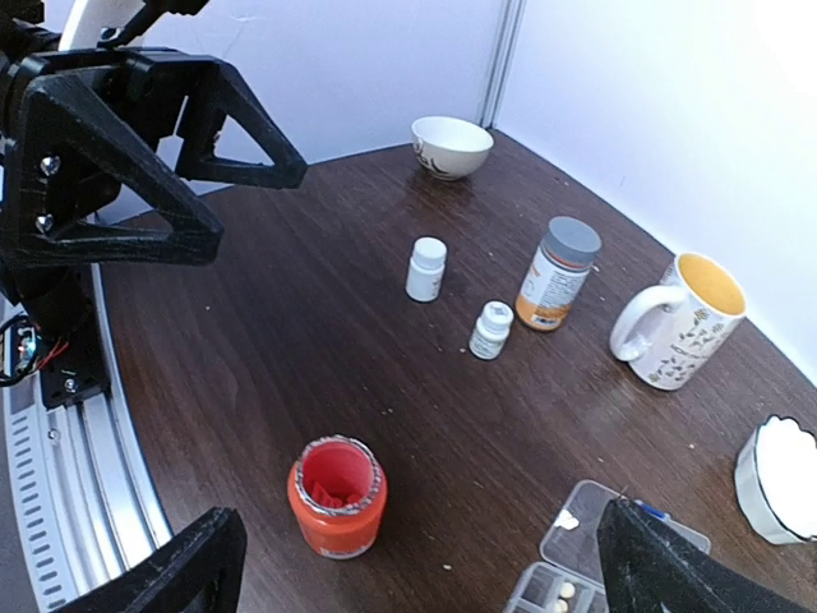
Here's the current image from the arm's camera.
how far till the fingertips are even with the cap at pixel x=429, y=252
=> 32.0 centimeters
Which way is the orange bottle at pixel x=336, y=485 from the gripper, left or right?
=> left
For the cap at pixel x=429, y=252, what's the left/right correction for the gripper?
=> right: 1.1 centimeters
how far forward along the tool axis is the orange bottle at pixel x=336, y=485 relative to the finger tips
=> 10.0 centimeters
